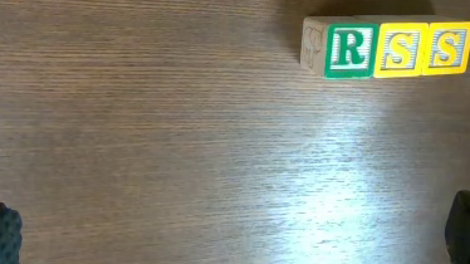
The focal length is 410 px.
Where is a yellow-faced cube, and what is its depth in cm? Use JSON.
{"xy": [450, 35], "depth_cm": 22.9}
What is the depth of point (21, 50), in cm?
21.1
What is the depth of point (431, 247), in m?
0.317
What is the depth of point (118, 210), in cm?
24.9
